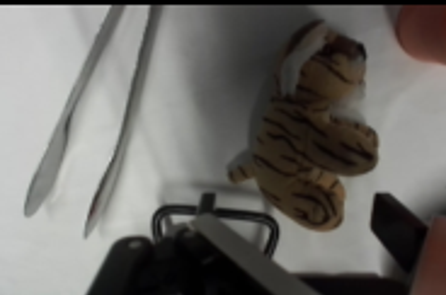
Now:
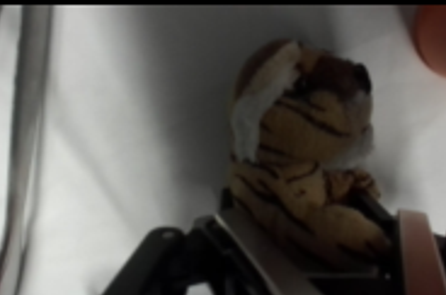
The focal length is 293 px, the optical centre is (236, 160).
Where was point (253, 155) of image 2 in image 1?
[293, 91]
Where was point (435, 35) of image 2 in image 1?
[405, 30]
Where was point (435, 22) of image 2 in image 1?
[406, 22]
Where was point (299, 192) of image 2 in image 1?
[315, 112]
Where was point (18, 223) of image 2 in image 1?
[122, 140]
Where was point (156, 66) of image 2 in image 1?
[224, 40]
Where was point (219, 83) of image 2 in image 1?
[264, 54]
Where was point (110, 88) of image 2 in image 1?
[192, 53]
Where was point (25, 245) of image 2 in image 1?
[122, 160]
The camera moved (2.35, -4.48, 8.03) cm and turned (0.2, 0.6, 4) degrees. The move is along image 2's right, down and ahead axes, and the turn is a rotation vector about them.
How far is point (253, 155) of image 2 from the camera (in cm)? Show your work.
Same point in image 1: (293, 91)
Lens distortion: small
Corrected for the turn = (293, 91) rotated by (-0.2, -0.6, -4) degrees = (285, 89)
Disparity in y = 89 - 155 = -66 px
Pixels from centre = 89 - 160 = -71 px
Depth = (focal length * move down - pixels from centre * move ahead) / disparity = (293 * (-4.48) - (-71) * 8.03) / (-66) = (-1312.64 - (-570.13)) / (-66) = -742.51 / (-66) = 11.3 cm
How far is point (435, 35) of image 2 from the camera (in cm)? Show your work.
Same point in image 1: (405, 30)
Lens distortion: small
Corrected for the turn = (405, 30) rotated by (-0.2, -0.6, -4) degrees = (391, 21)
Disparity in x = 391 - 435 = -44 px
Pixels from centre = 391 - 236 = 155 px
Depth = (focal length * move right - pixels from centre * move ahead) / disparity = (293 * 2.35 - 155 * 8.03) / (-44) = (688.55 - 1244.65) / (-44) = -556.1 / (-44) = 12.6 cm
